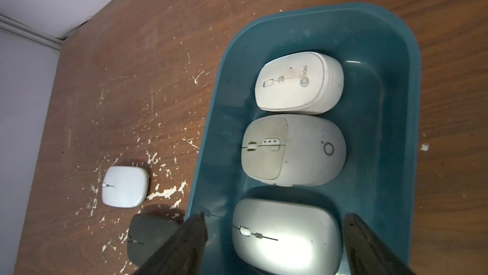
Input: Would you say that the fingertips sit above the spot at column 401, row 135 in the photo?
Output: no
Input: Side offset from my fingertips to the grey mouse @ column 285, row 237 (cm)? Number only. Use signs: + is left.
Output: -1.2
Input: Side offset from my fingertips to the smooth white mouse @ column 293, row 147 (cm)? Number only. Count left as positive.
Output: -1.9
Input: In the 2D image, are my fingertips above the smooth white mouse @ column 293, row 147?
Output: no
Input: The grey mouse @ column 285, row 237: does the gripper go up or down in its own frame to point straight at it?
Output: down
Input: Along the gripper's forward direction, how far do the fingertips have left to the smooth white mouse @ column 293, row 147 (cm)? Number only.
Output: 7.7
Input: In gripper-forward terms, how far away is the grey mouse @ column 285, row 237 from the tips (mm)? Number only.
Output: 43
